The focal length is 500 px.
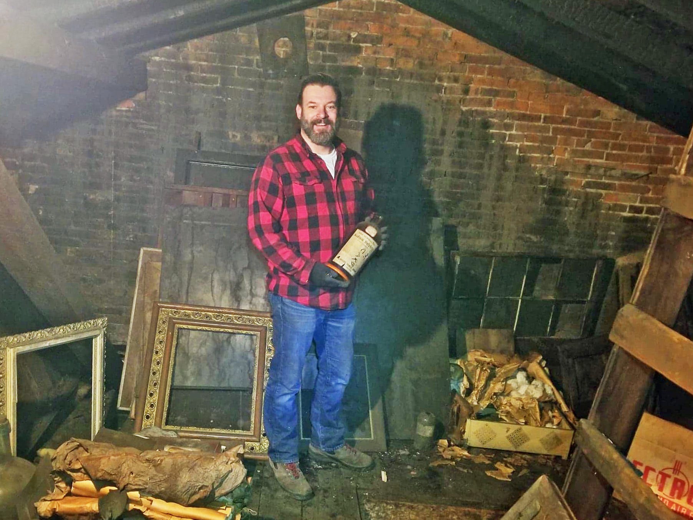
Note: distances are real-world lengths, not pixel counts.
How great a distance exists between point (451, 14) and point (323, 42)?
0.83 metres

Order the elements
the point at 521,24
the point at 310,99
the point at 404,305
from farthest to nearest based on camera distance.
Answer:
the point at 404,305, the point at 521,24, the point at 310,99

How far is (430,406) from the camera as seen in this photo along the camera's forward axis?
10.9ft

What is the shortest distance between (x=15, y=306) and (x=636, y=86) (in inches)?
157

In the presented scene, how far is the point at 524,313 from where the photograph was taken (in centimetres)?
397

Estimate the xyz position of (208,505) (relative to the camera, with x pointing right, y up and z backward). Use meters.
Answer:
(-0.60, -1.07, -2.20)

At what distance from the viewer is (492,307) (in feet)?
12.9

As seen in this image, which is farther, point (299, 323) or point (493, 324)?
point (493, 324)

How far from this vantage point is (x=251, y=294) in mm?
3105

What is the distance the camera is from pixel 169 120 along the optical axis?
3.35 metres

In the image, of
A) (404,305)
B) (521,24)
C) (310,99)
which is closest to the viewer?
(310,99)

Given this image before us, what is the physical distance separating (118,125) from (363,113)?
1.64 metres

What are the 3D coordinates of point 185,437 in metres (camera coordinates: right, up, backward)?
(-0.88, -0.97, -2.75)

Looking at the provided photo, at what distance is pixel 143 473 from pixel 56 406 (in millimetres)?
1191

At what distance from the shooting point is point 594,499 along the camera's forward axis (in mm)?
2016

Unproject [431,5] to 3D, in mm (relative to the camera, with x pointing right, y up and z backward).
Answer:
(534, 1588, -3143)

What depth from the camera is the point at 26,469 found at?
2227 mm

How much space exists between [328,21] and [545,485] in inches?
114

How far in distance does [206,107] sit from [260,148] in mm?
436

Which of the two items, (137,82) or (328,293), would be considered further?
(137,82)

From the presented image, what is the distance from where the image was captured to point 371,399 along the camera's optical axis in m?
3.18

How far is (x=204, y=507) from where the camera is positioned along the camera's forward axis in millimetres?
2158

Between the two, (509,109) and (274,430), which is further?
(509,109)
